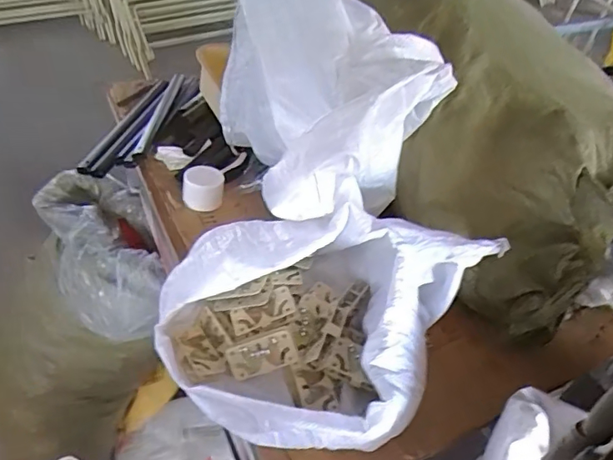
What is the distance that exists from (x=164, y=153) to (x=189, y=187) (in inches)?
6.53

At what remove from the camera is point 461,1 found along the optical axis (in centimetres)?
87.7

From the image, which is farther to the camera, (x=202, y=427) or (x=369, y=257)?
(x=202, y=427)

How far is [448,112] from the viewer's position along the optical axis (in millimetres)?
781

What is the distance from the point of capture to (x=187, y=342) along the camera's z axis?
631mm

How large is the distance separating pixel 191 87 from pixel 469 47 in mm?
597

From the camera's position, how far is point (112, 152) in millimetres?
915

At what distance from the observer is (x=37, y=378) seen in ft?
3.98

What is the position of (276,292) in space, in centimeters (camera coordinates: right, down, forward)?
(-3.7, 7.8, 64.3)

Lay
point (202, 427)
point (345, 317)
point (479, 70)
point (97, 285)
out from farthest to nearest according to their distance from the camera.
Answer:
1. point (202, 427)
2. point (97, 285)
3. point (479, 70)
4. point (345, 317)

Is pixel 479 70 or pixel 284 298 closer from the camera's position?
pixel 284 298

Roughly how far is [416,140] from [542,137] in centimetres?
17.7

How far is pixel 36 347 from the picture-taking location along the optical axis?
3.991 feet

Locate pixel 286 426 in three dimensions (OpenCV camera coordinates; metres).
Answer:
(-0.019, 0.188, 0.496)

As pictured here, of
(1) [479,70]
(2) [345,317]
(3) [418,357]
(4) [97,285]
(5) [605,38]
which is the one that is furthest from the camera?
(5) [605,38]

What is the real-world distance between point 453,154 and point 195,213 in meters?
0.41

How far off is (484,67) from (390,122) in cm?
34.7

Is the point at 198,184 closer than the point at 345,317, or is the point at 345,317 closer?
the point at 345,317

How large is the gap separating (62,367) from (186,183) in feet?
2.07

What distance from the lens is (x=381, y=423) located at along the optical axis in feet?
1.58

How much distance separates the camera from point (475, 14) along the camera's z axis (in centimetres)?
88.5

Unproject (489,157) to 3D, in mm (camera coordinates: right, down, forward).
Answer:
(263, -103, 746)

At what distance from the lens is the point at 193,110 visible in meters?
1.02
